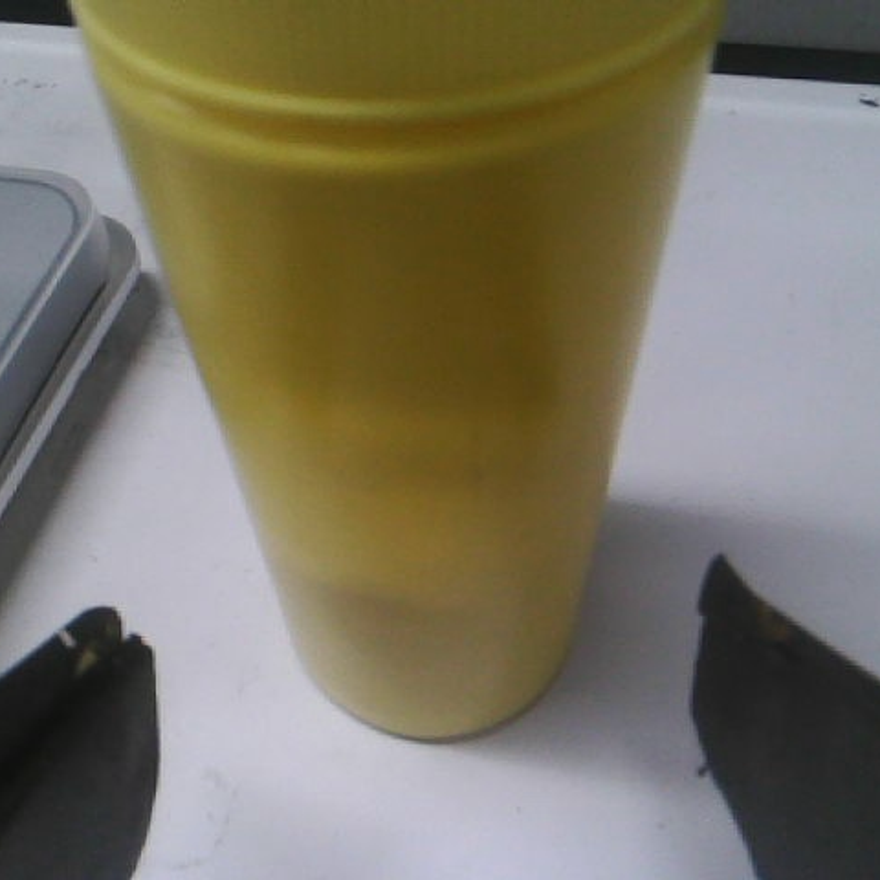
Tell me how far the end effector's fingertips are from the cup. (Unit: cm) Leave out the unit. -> 6.3
